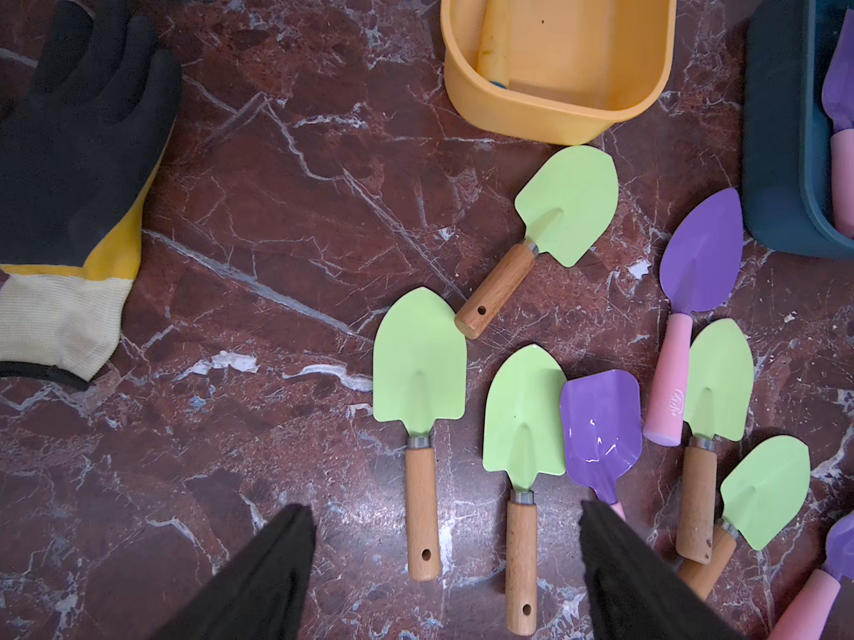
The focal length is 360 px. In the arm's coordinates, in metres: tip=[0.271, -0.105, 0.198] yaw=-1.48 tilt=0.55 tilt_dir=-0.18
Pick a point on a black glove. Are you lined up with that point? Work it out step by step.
Black glove: at (49, 174)
Spot straight below the gripper: (405, 404)
Offset right in the image ≈ -0.221 m
Offset up in the image ≈ 0.142 m
Image right, in the arm's axes = (cos(yaw), sin(yaw)) = (cos(-1.48), sin(-1.48)) = (0.091, -0.996)
Image up, in the arm's axes = (-sin(yaw), cos(yaw)) = (0.996, 0.091)
Move = offset right × image right + offset up × image up = -0.221 × (0.091, -0.996) + 0.142 × (0.996, 0.091) = (0.121, 0.233) m
Goal = tip + move = (0.271, -0.105) + (0.121, 0.233) = (0.392, 0.128) m
Distance to move = √(0.121² + 0.233²) = 0.263 m
Lined up (within 0.02 m)? 0.263 ≥ 0.02, so no
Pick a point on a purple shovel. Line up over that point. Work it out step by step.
Purple shovel: at (700, 265)
Spot straight below the gripper: (405, 404)
Offset right in the image ≈ 0.259 m
Offset up in the image ≈ 0.108 m
Image right, in the arm's axes = (cos(yaw), sin(yaw)) = (cos(-1.48), sin(-1.48)) = (0.091, -0.996)
Image up, in the arm's axes = (-sin(yaw), cos(yaw)) = (0.996, 0.091)
Move = offset right × image right + offset up × image up = 0.259 × (0.091, -0.996) + 0.108 × (0.996, 0.091) = (0.131, -0.248) m
Goal = tip + move = (0.271, -0.105) + (0.131, -0.248) = (0.402, -0.353) m
Distance to move = √(0.131² + (-0.248)²) = 0.280 m
Lined up before moving (within 0.02 m)? 0.280 ≥ 0.02, so no
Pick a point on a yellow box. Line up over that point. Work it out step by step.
Yellow box: at (590, 49)
Spot straight below the gripper: (405, 404)
Offset right in the image ≈ 0.157 m
Offset up in the image ≈ 0.280 m
Image right, in the arm's axes = (cos(yaw), sin(yaw)) = (cos(-1.48), sin(-1.48)) = (0.091, -0.996)
Image up, in the arm's axes = (-sin(yaw), cos(yaw)) = (0.996, 0.091)
Move = offset right × image right + offset up × image up = 0.157 × (0.091, -0.996) + 0.280 × (0.996, 0.091) = (0.293, -0.131) m
Goal = tip + move = (0.271, -0.105) + (0.293, -0.131) = (0.564, -0.236) m
Distance to move = √(0.293² + (-0.131)²) = 0.321 m
Lined up before moving (within 0.02 m)? 0.321 ≥ 0.02, so no
